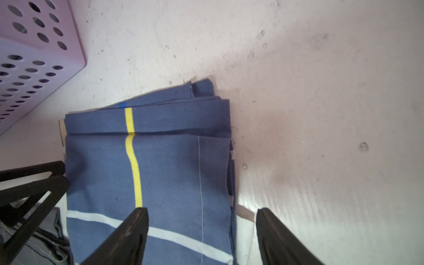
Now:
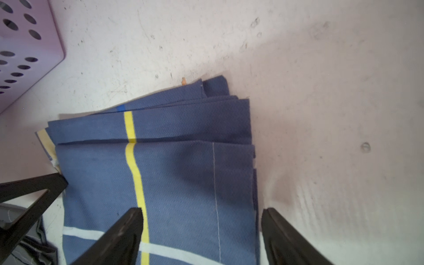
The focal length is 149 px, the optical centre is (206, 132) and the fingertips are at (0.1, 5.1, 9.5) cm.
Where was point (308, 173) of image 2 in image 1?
[311, 171]
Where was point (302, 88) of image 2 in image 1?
[305, 92]
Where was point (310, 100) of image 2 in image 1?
[312, 104]
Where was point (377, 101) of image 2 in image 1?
[373, 105]
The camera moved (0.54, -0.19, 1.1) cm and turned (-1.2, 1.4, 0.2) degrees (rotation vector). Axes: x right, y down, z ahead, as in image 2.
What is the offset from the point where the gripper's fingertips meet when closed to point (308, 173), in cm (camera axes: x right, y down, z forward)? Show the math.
Same point in image 1: (311, 171)
Lens distortion: small
Without the rotation = (311, 171) rotated by (1.2, -1.4, -0.2) degrees = (305, 167)
Shift in y = 167 - 173 = -6 px, too small to triangulate
Depth by eye ≈ 10.1 cm
Right of the camera ≈ 7.0 cm
Down from the camera ≈ 2.6 cm
Offset = (right, down, depth) - fingertips = (7.0, 2.6, 10.1) - (0.1, 5.1, 9.5) = (6.9, -2.5, 0.6) cm
If I closed now, would that point be between the fingertips? no
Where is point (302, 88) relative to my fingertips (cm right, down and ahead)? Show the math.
Same point in image 1: (305, 92)
Lens distortion: small
Without the rotation = (305, 92) rotated by (1.2, -1.4, -0.2) degrees = (300, 89)
Shift in x = 300 - 302 = -2 px, too small to triangulate
Depth by eye ≈ 9.8 cm
Right of the camera ≈ 6.4 cm
Down from the camera ≈ -2.7 cm
Offset = (right, down, depth) - fingertips = (6.4, -2.7, 9.8) - (0.1, 5.1, 9.5) = (6.3, -7.8, 0.3) cm
If I closed now, would that point be between the fingertips? no
